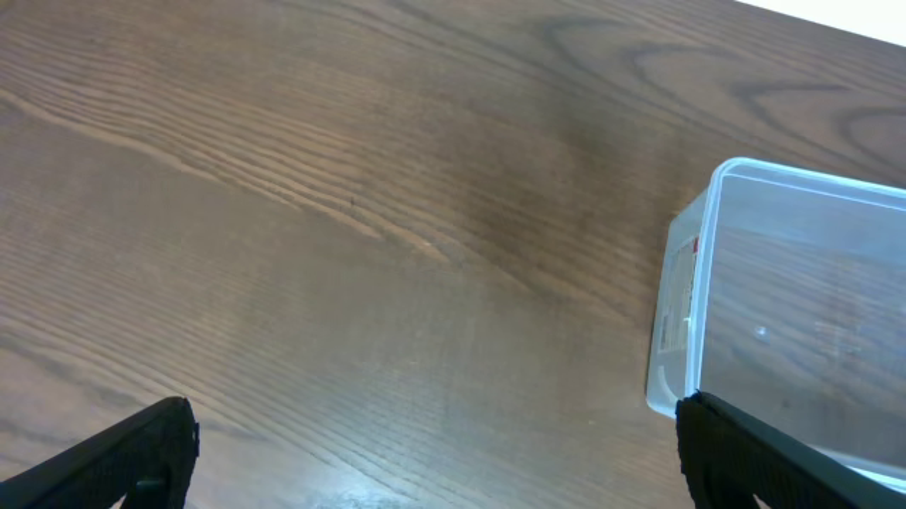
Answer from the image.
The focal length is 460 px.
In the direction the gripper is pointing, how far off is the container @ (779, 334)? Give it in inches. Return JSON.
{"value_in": 9.3}
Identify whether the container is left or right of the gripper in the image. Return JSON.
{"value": "right"}
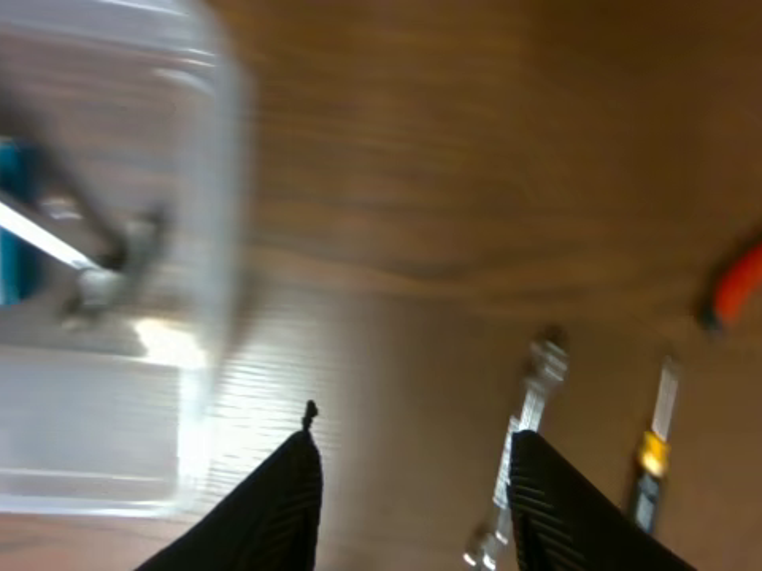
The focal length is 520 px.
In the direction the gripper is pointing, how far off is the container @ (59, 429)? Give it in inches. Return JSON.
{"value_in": 6.1}
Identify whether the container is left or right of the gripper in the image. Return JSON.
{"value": "left"}
